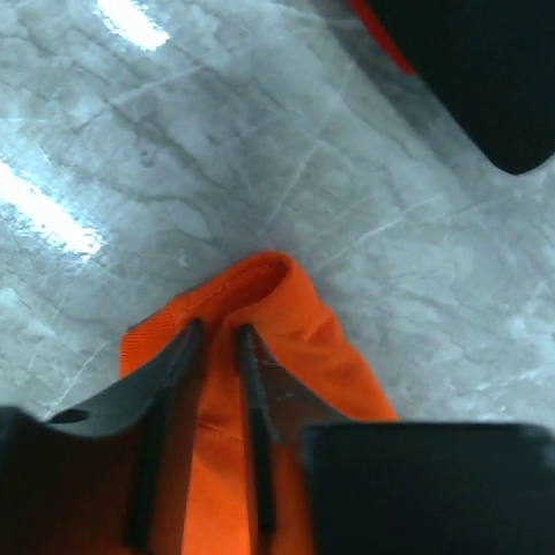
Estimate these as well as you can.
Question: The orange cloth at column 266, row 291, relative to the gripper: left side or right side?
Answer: right

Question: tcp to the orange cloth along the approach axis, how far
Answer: 1.1 centimeters

